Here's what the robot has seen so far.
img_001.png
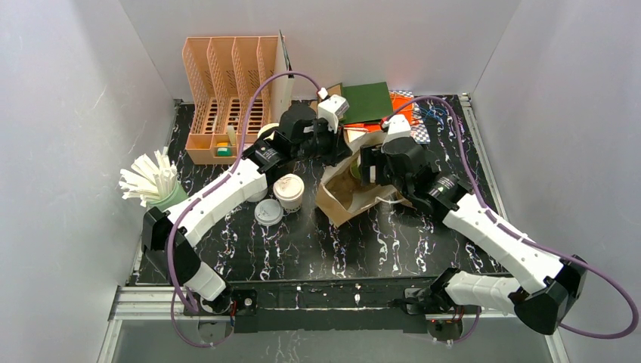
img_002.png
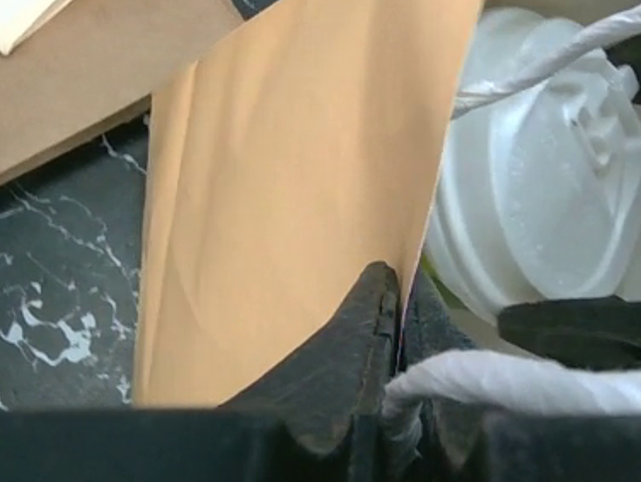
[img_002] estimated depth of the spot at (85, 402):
0.39 metres.
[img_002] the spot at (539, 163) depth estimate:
0.18 metres.
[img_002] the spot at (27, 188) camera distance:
0.40 metres.
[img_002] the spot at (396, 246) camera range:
0.14 metres.
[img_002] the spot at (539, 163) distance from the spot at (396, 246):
0.06 metres.
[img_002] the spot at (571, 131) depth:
0.19 metres.
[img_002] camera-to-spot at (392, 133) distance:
0.14 metres.
